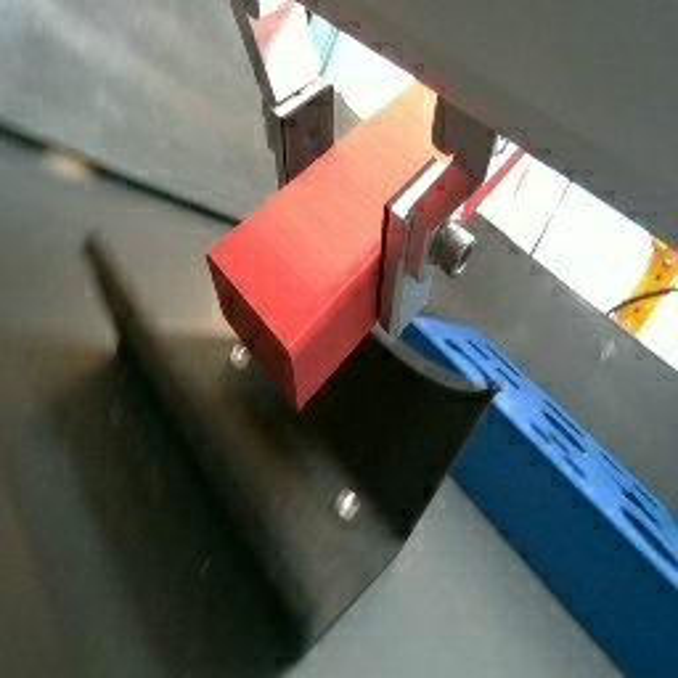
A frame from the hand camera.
Taking 0.2 m as the threshold, is the spot at [533, 578] beyond it from the camera? Write 1 for yes and 0 for no. 1
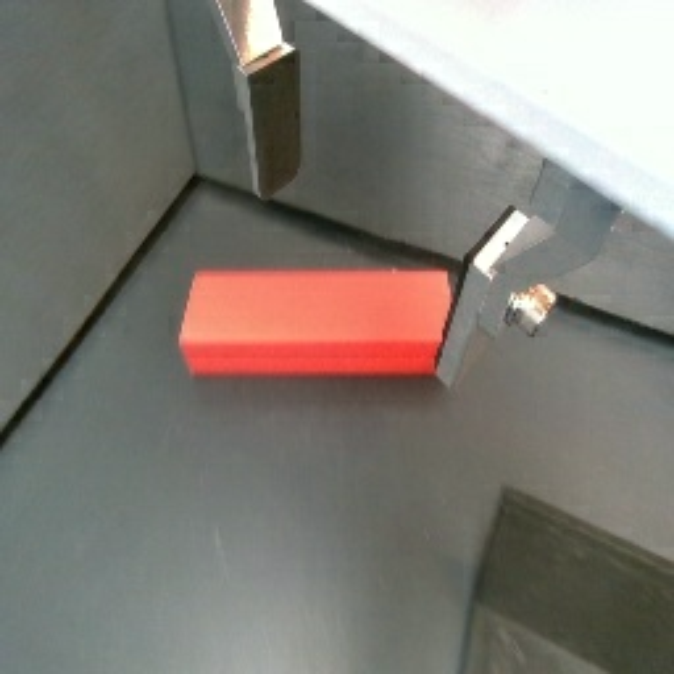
Taking 0.4 m as the threshold, is the spot at [380, 175] beyond it from the camera? Write 1 for yes and 0 for no. 0
